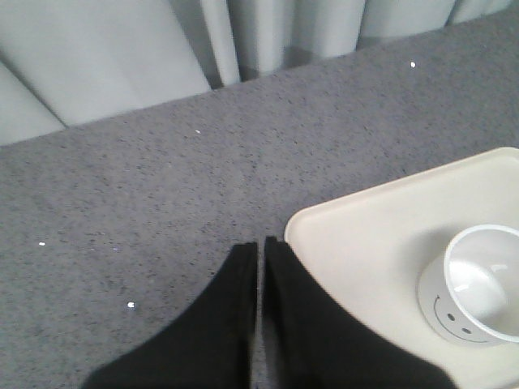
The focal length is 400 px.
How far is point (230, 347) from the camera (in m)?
0.066
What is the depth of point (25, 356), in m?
0.386
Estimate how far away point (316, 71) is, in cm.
54.3
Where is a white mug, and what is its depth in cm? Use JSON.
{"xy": [469, 285], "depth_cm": 39.6}
